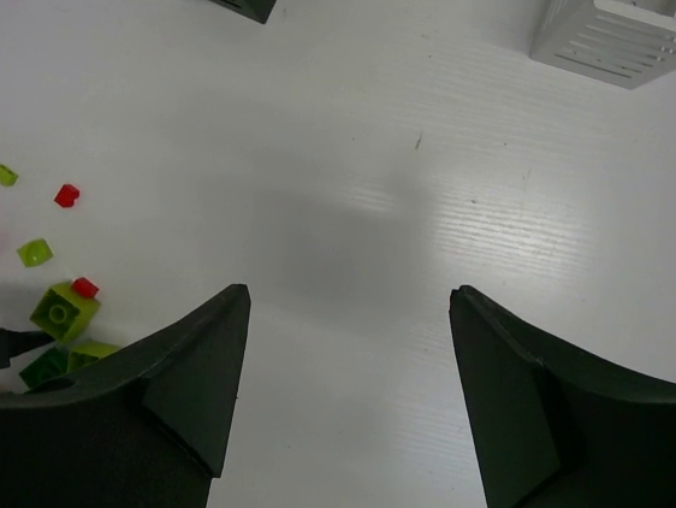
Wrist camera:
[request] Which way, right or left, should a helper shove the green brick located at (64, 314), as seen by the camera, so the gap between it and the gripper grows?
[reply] Left
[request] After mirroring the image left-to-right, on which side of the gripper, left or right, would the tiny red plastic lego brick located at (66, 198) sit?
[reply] Right
